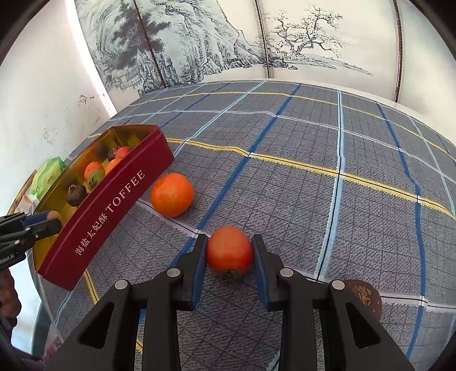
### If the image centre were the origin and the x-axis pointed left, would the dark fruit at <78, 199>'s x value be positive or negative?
Positive.

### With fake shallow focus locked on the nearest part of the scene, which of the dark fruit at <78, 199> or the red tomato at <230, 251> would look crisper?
The red tomato.

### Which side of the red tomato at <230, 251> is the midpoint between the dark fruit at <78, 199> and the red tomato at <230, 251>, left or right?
Left.

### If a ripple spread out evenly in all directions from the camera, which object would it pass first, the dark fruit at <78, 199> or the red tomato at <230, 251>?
The red tomato.

